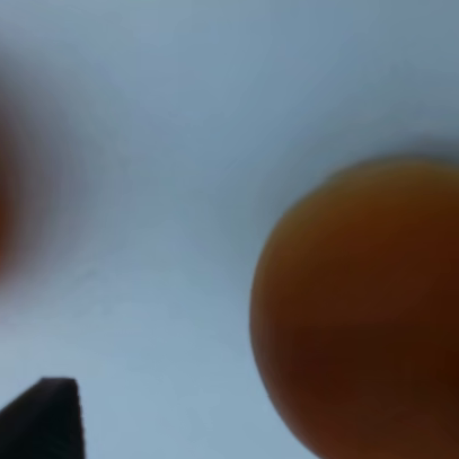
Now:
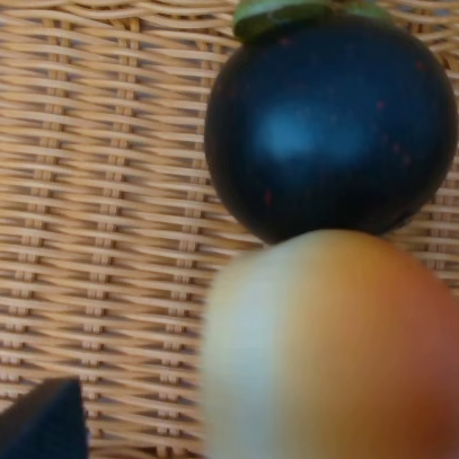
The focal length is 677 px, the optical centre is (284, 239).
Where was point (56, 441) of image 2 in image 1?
on the gripper
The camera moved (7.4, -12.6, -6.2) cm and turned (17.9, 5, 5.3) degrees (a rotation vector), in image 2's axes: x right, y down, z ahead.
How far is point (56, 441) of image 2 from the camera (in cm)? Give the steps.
Same point in image 1: it moves with the camera, so can't triangulate
Depth by eye ~ 10.6 cm
